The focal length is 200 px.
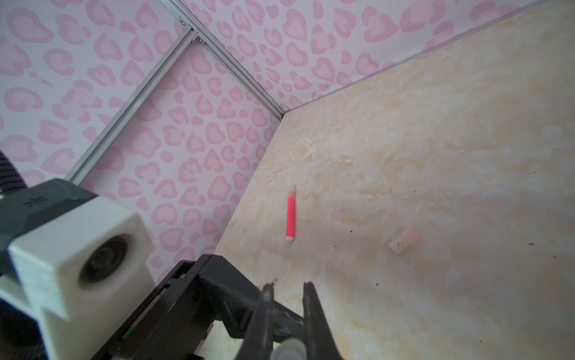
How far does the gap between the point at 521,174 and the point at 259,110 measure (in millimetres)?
751

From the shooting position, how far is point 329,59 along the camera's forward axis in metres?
0.554

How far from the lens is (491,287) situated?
18.8 cm

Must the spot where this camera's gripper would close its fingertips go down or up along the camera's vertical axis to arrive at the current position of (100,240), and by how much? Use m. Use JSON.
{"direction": "up", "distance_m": 0.029}

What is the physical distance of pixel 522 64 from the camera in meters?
0.264

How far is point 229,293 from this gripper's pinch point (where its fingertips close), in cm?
5.3

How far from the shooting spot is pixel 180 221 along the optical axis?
2.185 ft

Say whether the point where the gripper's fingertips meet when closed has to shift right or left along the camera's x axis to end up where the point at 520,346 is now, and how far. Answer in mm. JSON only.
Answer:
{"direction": "right", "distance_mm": 190}

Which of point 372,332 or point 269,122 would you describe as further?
point 269,122

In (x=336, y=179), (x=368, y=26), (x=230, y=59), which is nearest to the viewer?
(x=336, y=179)

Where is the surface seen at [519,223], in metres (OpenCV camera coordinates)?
(0.227, 0.038, 0.195)

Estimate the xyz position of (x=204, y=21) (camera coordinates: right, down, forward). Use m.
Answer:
(-0.262, -0.478, 0.646)

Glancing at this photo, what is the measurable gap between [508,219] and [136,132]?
78.9cm

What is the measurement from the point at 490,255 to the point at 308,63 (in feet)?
1.888

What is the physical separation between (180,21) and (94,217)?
2.588 feet

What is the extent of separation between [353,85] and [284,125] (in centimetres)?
27.9

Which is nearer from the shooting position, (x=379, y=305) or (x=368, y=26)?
(x=379, y=305)

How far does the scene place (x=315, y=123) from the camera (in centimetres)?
58.2

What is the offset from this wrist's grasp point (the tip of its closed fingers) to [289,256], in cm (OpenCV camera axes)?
(0.8, 8.8, 30.0)

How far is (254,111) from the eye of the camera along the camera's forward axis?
80.7cm

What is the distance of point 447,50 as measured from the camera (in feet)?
1.205

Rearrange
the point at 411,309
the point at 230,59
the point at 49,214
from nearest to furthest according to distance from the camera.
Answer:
the point at 49,214, the point at 411,309, the point at 230,59

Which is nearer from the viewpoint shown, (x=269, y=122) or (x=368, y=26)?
(x=368, y=26)

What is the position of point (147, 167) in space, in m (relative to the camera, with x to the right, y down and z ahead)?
(-0.420, -0.038, 0.611)

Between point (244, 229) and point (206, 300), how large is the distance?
43.4 centimetres

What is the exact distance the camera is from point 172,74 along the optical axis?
2.099 feet

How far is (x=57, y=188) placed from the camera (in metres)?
0.081
